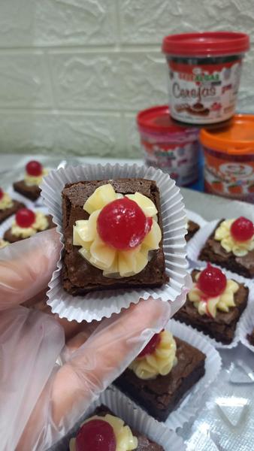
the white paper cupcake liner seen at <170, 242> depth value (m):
0.27
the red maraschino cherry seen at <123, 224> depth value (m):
0.24
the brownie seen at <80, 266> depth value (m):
0.26
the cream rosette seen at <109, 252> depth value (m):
0.25
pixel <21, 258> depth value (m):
0.26
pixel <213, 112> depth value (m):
0.38
